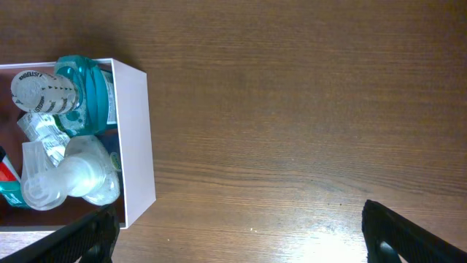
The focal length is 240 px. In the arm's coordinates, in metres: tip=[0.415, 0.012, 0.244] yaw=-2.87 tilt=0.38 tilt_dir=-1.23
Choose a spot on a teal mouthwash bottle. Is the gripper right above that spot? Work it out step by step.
Teal mouthwash bottle: at (71, 94)
Where the gripper would land: (237, 146)
Gap right in the image ≈ -0.139 m
Gap up in the image ≈ 0.060 m
Image right, in the arm's axes = (cos(yaw), sin(yaw)) = (cos(-2.87), sin(-2.87)) = (-0.963, -0.268)
Image up, in the arm's axes = (-sin(yaw), cos(yaw)) = (0.268, -0.963)
Move = gap right × image right + gap up × image up = -0.139 × (-0.963, -0.268) + 0.060 × (0.268, -0.963) = (0.150, -0.021) m
Goal = tip + move = (0.415, 0.012) + (0.150, -0.021) = (0.565, -0.009) m
Length of the move = √(0.150² + (-0.021)²) = 0.151 m
Lined up (within 0.02 m)? 0.151 ≥ 0.02, so no
